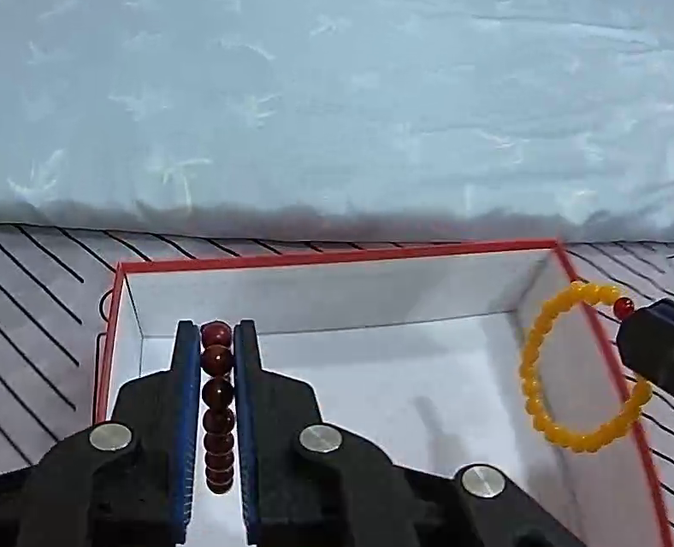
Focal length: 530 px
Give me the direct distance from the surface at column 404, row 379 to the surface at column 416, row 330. ~0.032 meters.
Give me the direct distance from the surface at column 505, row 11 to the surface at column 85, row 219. ~0.504 meters.
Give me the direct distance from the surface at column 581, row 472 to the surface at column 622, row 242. ~0.196 meters.
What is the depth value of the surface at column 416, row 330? ~0.301 meters.
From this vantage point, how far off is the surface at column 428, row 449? ~0.259 meters.
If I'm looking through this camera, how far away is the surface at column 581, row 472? ~0.245 meters.
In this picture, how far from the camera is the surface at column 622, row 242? ~0.368 meters.
